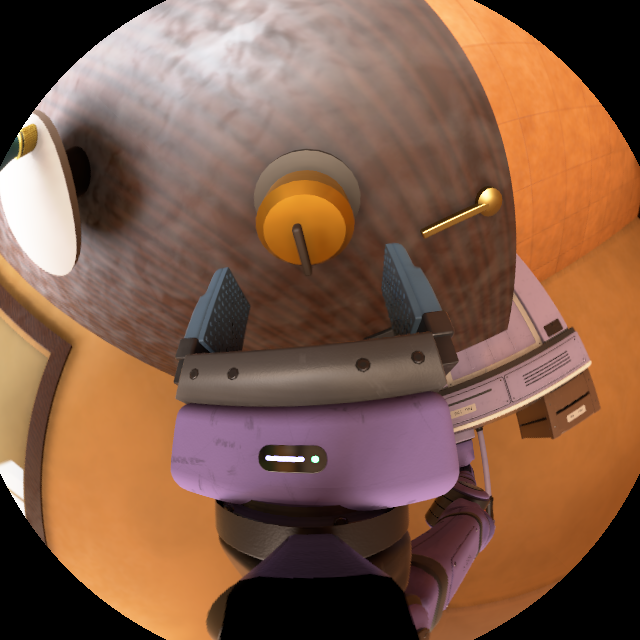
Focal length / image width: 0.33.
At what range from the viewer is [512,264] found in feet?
0.726

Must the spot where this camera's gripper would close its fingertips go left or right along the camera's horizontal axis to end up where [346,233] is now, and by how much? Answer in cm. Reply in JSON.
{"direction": "right", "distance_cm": 2.4}

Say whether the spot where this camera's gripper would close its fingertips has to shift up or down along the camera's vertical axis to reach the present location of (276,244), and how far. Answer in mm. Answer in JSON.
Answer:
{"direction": "up", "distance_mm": 25}

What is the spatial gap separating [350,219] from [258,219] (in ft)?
0.198

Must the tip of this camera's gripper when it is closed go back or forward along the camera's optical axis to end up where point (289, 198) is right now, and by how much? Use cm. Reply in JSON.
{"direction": "back", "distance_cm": 1.7}

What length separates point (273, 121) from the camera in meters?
0.114

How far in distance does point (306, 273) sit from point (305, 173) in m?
0.071

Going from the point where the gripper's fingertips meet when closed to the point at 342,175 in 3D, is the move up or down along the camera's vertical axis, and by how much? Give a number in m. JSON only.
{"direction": "up", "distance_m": 0.092}

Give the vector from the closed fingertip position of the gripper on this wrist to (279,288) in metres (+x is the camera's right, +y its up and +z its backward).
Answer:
(-0.045, 0.014, -0.138)

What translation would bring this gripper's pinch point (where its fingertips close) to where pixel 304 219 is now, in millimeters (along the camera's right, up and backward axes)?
(-3, 36, 5)

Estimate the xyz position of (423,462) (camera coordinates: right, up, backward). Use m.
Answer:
(0.027, -0.037, -0.043)

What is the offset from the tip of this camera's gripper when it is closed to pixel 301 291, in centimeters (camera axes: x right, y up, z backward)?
(-1.7, 1.0, -14.3)

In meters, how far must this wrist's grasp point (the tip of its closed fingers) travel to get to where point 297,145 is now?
0.117

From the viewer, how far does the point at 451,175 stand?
14.4cm

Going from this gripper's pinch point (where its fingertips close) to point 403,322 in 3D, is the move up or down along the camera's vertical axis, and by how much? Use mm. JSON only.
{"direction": "down", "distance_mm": 27}

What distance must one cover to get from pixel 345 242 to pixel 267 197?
61 millimetres

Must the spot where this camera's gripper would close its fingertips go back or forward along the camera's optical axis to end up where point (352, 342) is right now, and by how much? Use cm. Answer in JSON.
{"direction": "back", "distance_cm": 6.0}

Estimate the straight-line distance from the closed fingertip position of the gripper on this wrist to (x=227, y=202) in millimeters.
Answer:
126

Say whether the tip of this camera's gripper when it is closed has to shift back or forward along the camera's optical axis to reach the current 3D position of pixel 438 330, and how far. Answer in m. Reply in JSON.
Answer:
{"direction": "back", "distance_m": 0.057}

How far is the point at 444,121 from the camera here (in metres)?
0.103
